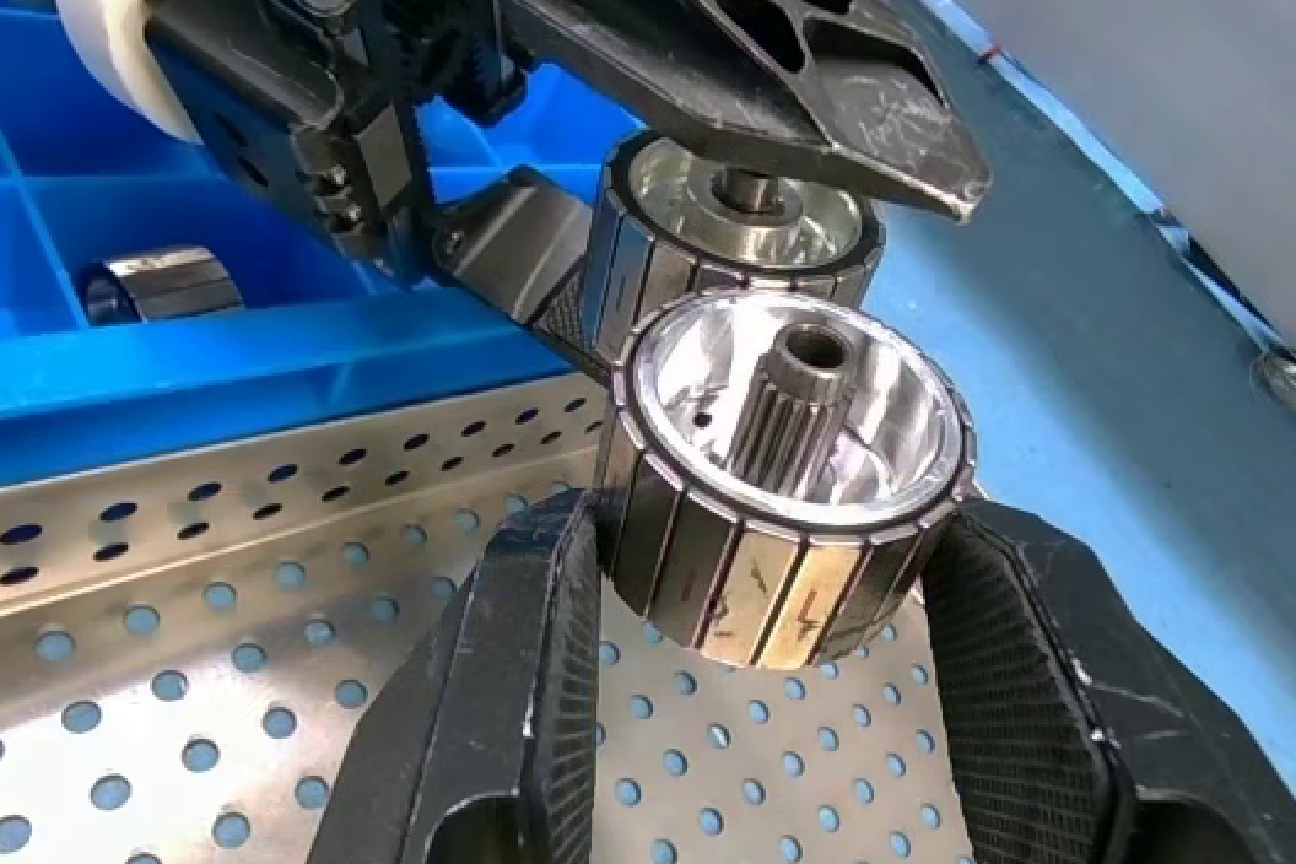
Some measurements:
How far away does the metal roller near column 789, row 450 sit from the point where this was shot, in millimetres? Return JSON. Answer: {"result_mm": 85}
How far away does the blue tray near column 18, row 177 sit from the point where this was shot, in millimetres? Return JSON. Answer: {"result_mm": 183}
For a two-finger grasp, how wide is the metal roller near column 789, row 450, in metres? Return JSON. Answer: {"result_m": 0.032}
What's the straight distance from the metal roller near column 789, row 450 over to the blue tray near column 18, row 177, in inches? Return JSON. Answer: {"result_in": 6.8}
